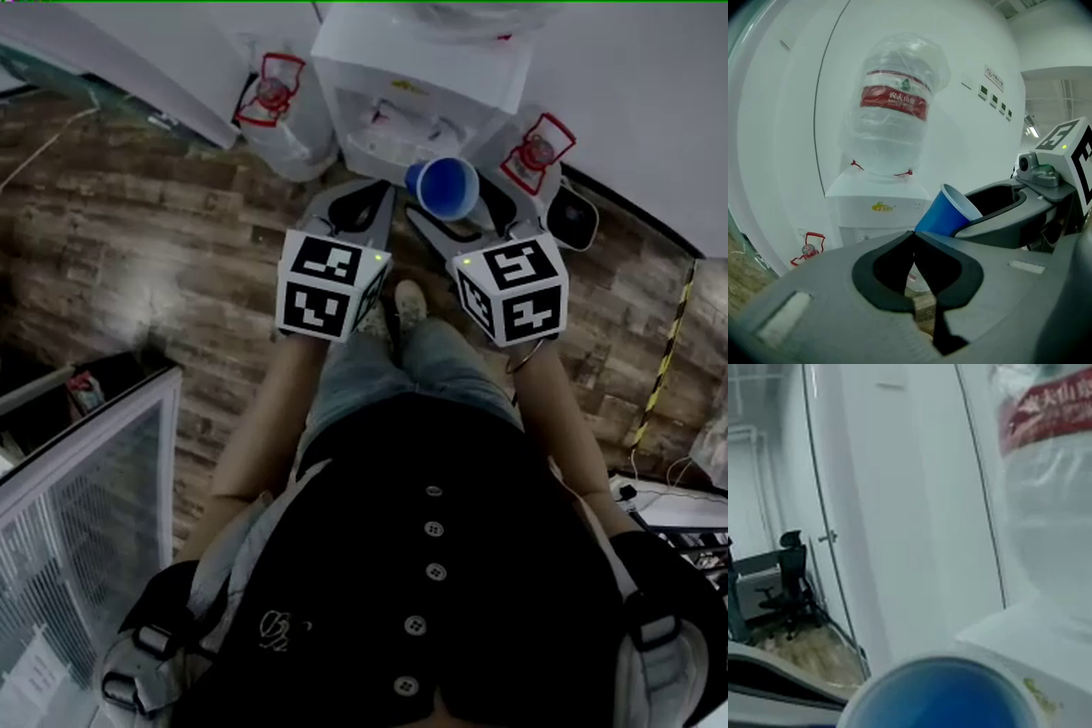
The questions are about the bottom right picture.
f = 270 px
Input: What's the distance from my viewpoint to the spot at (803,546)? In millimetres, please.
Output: 2925 mm
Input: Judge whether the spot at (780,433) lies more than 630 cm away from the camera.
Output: no
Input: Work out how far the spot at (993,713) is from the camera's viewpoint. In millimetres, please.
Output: 77 mm
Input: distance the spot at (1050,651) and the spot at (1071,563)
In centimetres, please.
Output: 9.3 cm
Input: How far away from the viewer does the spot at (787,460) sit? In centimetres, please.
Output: 312.7 cm
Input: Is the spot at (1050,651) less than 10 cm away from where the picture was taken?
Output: no
